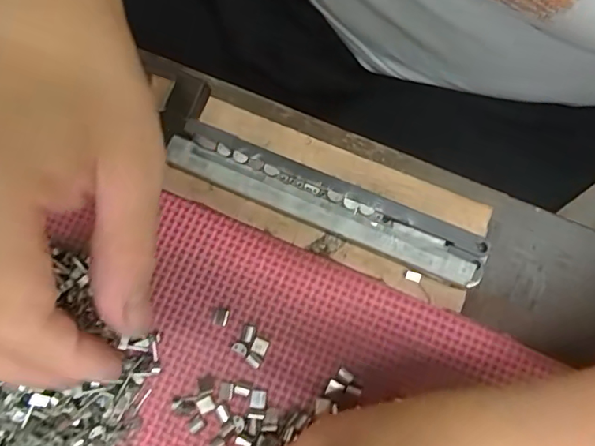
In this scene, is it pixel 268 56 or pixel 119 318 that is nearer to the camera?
pixel 119 318

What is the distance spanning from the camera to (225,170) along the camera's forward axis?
209mm

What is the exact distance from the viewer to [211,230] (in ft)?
0.74

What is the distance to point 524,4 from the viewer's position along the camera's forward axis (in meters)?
0.20

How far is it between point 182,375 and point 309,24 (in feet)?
0.83

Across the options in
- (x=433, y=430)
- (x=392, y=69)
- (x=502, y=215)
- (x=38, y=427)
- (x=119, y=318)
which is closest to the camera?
(x=433, y=430)

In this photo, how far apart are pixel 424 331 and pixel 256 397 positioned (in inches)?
2.93

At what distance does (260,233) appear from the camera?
0.22 metres

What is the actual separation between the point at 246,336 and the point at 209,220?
5.3 centimetres

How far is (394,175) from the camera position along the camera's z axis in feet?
0.76

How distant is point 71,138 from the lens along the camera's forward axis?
0.459 ft

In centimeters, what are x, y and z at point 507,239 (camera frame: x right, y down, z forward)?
(9.4, 0.7, 22.3)

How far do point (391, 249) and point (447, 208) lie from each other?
46mm

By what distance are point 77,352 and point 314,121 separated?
0.14 meters

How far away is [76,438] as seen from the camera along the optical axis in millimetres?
211

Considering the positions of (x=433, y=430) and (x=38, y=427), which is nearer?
(x=433, y=430)

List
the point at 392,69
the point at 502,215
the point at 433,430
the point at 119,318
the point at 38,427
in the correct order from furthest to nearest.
the point at 392,69 > the point at 502,215 > the point at 38,427 > the point at 119,318 > the point at 433,430

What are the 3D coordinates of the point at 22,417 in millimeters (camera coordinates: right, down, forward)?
(-104, 73, 200)

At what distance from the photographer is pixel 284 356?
0.704 feet

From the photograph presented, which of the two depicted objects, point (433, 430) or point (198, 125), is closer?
point (433, 430)

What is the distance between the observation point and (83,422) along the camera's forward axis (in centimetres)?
21.2

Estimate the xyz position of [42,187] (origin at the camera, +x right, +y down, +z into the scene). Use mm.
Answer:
(-67, -9, 136)

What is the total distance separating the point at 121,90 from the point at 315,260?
0.346 ft
